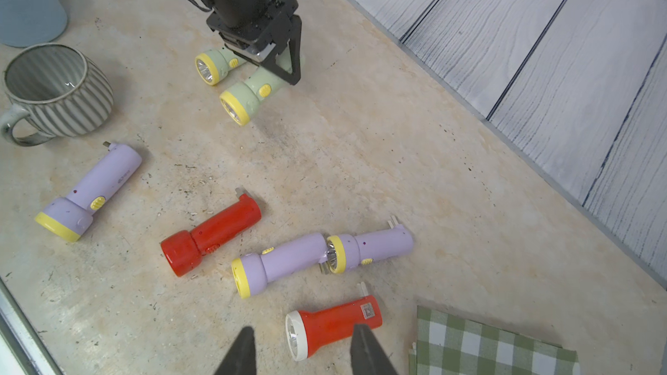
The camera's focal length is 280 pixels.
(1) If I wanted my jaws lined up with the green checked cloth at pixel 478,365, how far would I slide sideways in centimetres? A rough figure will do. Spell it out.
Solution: Right twenty-one centimetres.
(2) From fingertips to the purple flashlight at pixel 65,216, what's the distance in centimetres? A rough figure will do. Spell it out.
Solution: Thirty-four centimetres.
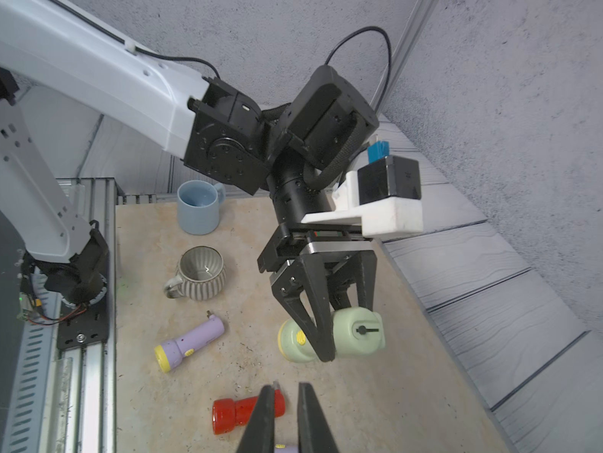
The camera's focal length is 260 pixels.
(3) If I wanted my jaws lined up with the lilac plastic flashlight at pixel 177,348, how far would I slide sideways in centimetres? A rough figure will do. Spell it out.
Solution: Left nineteen centimetres.
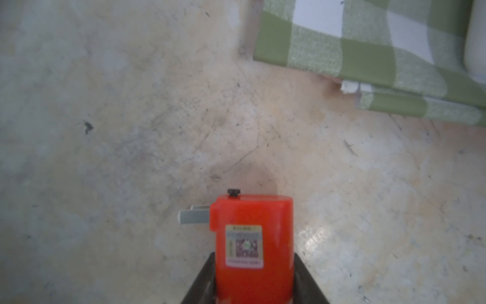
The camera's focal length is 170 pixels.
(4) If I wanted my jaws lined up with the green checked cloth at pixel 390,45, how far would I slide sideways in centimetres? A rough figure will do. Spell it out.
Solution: Right eight centimetres.
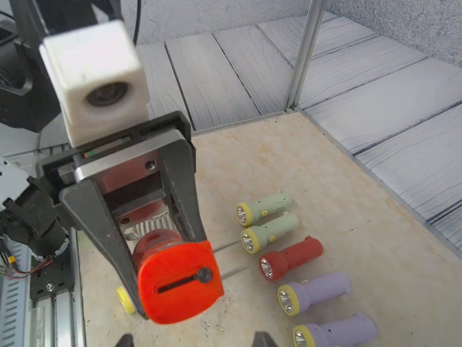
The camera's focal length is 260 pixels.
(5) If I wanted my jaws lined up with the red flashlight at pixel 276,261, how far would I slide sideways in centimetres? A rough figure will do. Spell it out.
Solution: Right fourteen centimetres.
